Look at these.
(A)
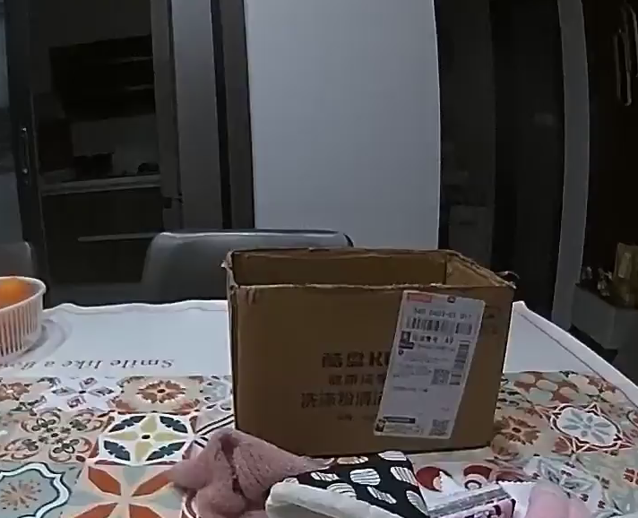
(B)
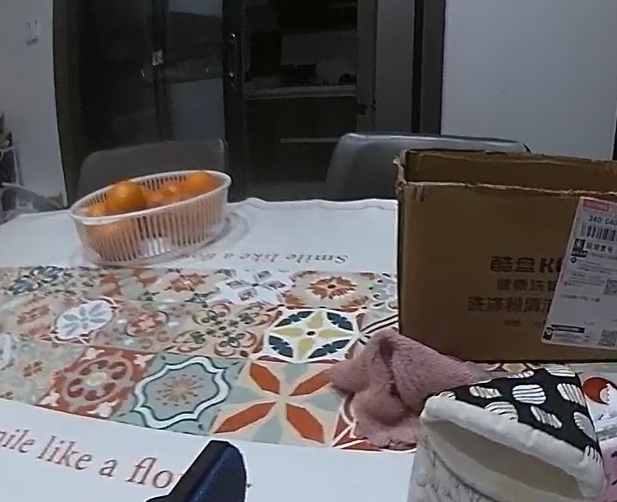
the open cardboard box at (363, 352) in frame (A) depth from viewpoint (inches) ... 16.8
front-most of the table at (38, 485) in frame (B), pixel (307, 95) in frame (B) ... table at (38, 485) in frame (B)
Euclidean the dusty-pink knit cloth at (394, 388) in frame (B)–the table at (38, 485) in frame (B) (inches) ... 10.7
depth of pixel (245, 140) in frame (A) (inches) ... 65.1
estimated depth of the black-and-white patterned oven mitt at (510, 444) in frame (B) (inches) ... 7.8
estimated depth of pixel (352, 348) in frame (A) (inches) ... 16.7
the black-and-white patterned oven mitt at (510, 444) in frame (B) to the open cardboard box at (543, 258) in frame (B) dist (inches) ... 7.2
